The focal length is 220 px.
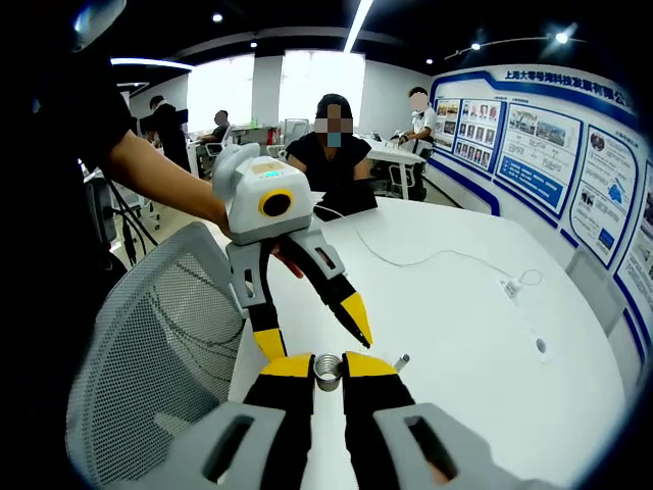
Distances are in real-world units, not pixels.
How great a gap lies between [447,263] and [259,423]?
54.1 centimetres

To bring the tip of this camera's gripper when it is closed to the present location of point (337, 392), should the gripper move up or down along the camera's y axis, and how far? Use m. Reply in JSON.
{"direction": "down", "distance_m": 0.118}

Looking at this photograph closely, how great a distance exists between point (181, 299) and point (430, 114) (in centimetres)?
282.0

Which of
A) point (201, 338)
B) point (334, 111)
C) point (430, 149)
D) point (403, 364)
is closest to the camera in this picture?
point (403, 364)

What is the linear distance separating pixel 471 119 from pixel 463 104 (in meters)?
0.404

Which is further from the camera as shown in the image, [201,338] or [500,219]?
[500,219]

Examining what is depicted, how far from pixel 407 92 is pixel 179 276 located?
504.7 centimetres

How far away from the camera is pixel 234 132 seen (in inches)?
144.52

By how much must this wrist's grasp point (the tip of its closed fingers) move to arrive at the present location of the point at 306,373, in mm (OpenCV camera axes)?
(-14, -10, -44)

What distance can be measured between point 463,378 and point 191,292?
43.0 centimetres

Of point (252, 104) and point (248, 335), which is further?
point (252, 104)

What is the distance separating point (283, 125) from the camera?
384.1 centimetres

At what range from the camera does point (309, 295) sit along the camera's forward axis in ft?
1.233

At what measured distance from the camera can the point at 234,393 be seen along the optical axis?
0.216 metres

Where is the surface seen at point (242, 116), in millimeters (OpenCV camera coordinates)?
(-1895, -2927, 3682)

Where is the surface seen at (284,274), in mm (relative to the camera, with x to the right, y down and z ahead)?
(-91, 42, 415)

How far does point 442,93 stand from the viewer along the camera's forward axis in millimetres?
2961

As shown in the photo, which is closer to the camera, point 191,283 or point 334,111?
point 191,283

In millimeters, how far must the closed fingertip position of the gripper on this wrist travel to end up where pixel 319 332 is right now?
200

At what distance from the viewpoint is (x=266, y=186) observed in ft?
0.480

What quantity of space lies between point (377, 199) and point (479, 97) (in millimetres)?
3216

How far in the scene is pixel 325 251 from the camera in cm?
20.2

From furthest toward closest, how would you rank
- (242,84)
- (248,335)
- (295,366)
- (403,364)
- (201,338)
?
1. (242,84)
2. (248,335)
3. (201,338)
4. (403,364)
5. (295,366)

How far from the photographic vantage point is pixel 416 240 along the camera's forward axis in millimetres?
564

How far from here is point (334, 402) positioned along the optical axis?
0.736 feet

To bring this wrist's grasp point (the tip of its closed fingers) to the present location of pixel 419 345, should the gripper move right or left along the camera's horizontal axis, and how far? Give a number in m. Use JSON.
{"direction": "right", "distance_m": 0.139}

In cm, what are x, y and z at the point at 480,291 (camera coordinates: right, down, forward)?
(34.8, 9.0, 40.8)
